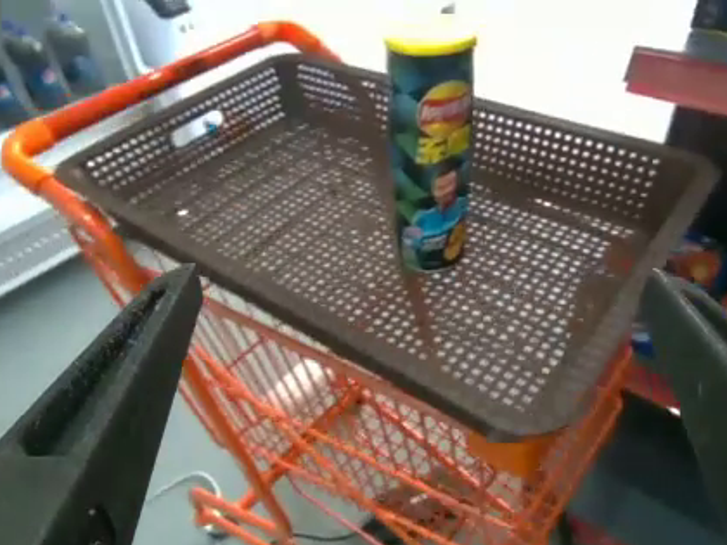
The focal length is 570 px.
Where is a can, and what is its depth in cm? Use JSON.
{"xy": [431, 49], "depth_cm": 38.2}
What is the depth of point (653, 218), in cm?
53.4
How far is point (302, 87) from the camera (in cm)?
69.1
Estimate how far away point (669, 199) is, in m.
0.52
